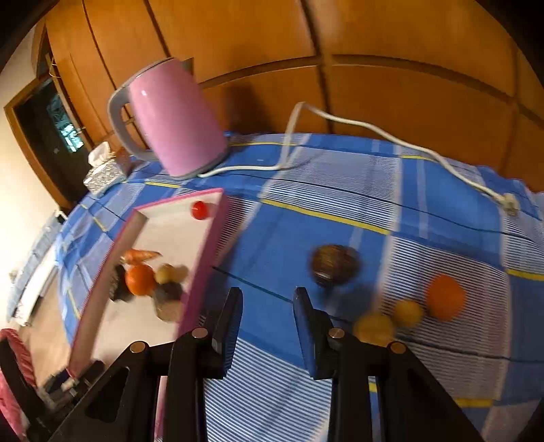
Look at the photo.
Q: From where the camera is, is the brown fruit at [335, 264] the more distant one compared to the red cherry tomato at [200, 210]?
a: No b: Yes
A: a
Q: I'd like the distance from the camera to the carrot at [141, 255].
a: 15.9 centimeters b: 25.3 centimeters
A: b
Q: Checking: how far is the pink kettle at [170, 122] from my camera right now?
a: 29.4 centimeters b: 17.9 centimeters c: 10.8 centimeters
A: a
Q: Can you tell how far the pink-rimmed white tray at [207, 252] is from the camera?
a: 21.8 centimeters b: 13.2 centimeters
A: a
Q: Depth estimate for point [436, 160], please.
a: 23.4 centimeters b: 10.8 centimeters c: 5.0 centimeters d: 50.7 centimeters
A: a
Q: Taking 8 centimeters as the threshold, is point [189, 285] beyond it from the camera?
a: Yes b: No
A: a
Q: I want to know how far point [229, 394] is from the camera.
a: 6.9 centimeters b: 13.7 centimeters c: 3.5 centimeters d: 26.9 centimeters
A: b
